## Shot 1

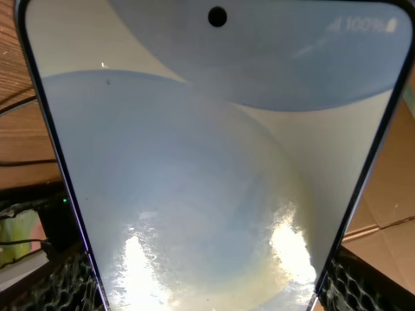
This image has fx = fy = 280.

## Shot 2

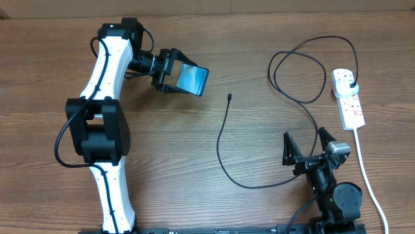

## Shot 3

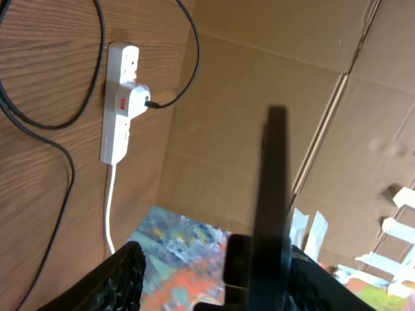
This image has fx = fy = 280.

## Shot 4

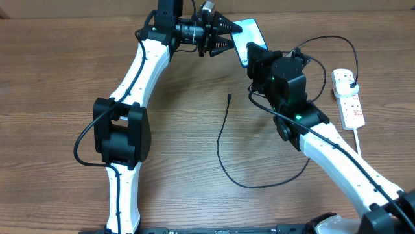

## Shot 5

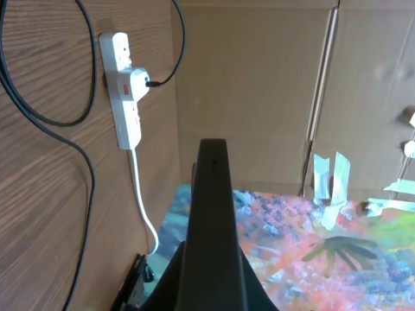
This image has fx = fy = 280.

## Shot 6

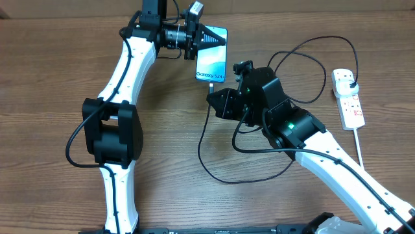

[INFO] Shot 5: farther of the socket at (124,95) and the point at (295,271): point at (295,271)
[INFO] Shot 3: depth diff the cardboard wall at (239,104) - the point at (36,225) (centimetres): 44.2
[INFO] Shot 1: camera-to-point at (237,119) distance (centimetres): 6.4
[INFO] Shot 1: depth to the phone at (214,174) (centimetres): 7.2
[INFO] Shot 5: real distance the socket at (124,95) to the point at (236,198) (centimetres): 69.0
